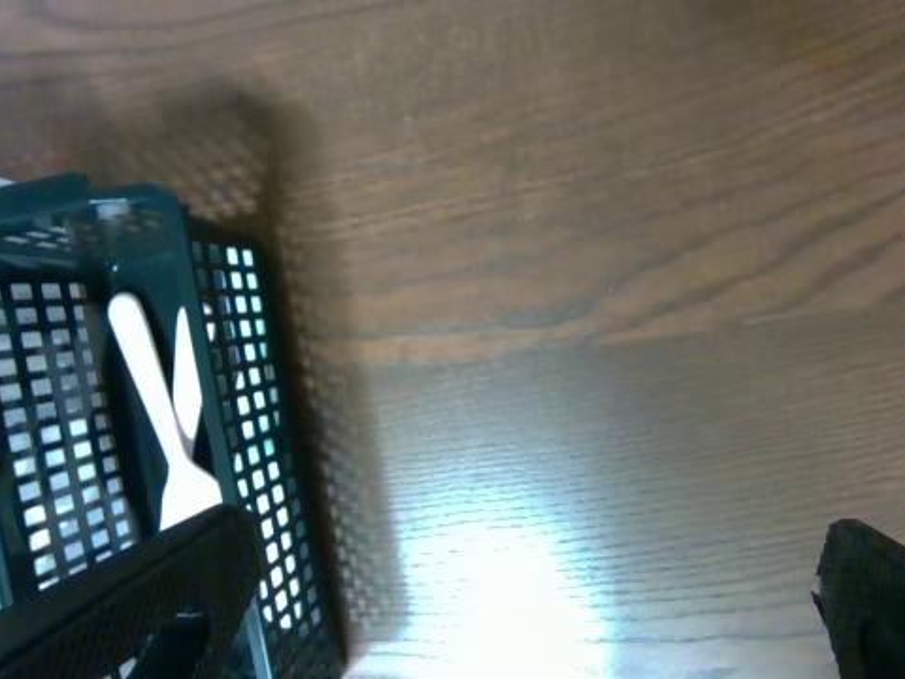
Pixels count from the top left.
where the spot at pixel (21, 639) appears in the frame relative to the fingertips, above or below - below
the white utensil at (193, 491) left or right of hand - left
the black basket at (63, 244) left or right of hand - left
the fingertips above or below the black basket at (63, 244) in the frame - below
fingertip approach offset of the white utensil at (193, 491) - 19.8 centimetres
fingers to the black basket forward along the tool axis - 22.0 centimetres
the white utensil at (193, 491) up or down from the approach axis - down
